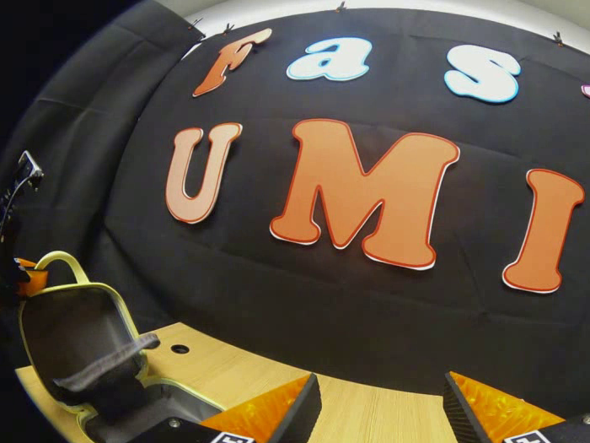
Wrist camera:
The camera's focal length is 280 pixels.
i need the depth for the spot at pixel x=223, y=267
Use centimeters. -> 64.6
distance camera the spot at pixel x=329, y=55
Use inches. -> 24.5
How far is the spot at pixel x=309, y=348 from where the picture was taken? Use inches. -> 22.8
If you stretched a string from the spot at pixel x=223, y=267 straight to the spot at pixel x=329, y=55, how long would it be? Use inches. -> 27.0
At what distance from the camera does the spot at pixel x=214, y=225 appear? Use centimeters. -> 65.6
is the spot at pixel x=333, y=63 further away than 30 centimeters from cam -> yes
